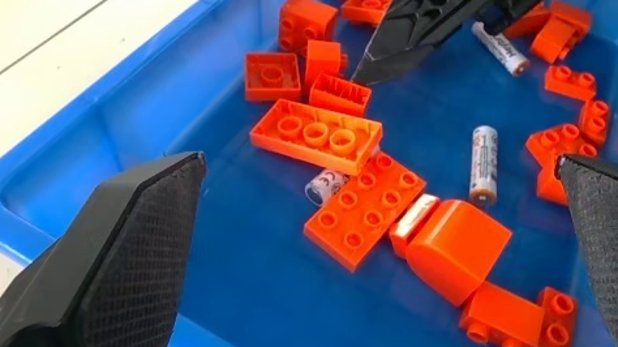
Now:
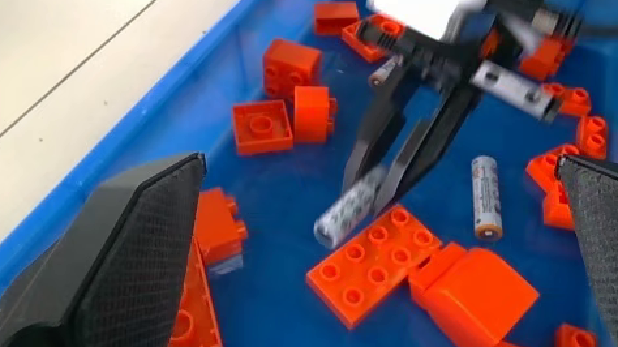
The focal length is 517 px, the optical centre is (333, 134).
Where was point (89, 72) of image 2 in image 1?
[110, 10]
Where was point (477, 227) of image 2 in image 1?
[472, 191]
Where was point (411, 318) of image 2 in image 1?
[399, 267]
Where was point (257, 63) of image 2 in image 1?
[274, 14]
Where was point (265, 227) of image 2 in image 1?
[267, 169]
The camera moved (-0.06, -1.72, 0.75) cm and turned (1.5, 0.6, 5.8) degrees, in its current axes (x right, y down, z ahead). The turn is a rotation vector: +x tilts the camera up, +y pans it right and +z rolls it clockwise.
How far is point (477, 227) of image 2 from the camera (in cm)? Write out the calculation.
Same point in image 1: (472, 191)
Lens distortion: small
Without the rotation = (472, 191) rotated by (-1.5, -0.6, -5.8) degrees = (472, 190)
Disparity in y = 190 - 227 = -37 px
Pixels from centre = 190 - 134 = 56 px
Depth = (focal length · move down - pixels from centre · move ahead) / disparity = (517 · (-1.72) - 56 · 0.75) / (-37) = (-889.24 - 42) / (-37) = -931.24 / (-37) = 25.2 cm
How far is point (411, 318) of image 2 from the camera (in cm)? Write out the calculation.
Same point in image 1: (399, 267)
Lens distortion: small
Without the rotation = (399, 267) rotated by (-1.5, -0.6, -5.8) degrees = (408, 274)
Disparity in y = 274 - 318 = -44 px
Pixels from centre = 274 - 134 = 140 px
Depth = (focal length · move down - pixels from centre · move ahead) / disparity = (517 · (-1.72) - 140 · 0.75) / (-44) = (-889.24 - 105) / (-44) = -994.24 / (-44) = 22.6 cm
